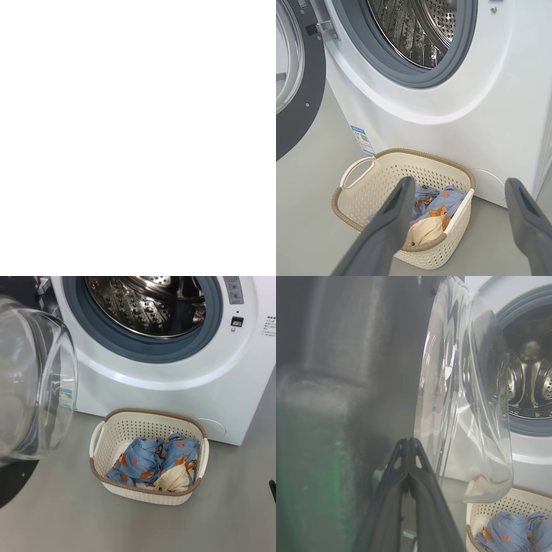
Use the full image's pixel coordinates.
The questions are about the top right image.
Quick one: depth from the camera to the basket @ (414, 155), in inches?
About 23 inches
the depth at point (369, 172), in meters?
About 0.58 meters
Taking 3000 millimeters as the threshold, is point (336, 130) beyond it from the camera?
No
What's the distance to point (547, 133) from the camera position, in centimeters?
About 36 centimeters
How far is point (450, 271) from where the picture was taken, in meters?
About 0.44 meters
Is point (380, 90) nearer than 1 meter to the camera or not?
Yes
